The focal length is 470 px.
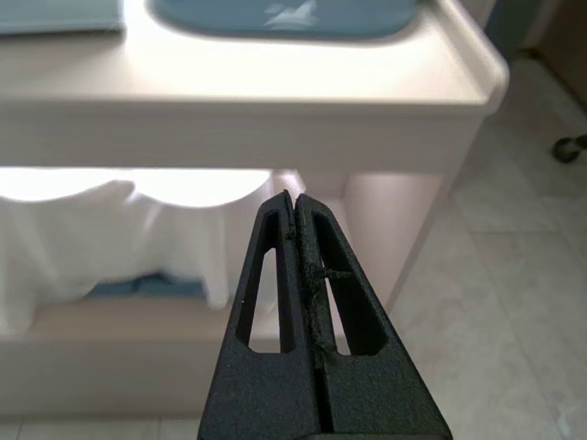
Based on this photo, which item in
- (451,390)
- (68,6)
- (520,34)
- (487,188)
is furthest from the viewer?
(520,34)

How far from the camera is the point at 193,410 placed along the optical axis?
103.9cm

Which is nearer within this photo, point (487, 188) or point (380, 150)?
point (380, 150)

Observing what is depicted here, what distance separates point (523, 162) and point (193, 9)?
1576 millimetres

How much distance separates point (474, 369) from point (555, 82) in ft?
4.895

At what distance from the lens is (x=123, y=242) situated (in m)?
0.734

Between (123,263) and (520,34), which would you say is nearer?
(123,263)

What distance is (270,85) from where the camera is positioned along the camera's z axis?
0.478 metres

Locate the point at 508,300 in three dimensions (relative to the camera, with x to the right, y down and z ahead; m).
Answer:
(0.607, 0.230, 1.400)

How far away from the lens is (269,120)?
0.481 metres

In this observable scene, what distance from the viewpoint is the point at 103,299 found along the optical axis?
82.5 centimetres

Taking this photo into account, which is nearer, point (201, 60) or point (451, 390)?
point (201, 60)

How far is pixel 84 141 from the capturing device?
1.549ft

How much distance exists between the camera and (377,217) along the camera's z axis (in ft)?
2.700

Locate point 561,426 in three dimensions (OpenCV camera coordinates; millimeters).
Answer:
(640, 498, 1181)

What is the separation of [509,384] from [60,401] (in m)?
1.070

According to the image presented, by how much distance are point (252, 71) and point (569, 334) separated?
49.58 inches

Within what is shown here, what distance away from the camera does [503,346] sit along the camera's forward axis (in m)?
1.301

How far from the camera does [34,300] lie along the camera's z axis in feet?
2.578

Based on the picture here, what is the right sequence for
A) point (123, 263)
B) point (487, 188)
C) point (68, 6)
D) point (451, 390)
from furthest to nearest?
1. point (487, 188)
2. point (451, 390)
3. point (123, 263)
4. point (68, 6)

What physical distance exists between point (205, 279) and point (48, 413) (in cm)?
58.1

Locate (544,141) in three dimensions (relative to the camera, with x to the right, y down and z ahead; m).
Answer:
(0.940, -0.295, 1.889)

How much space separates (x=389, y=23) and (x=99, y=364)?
0.741 m
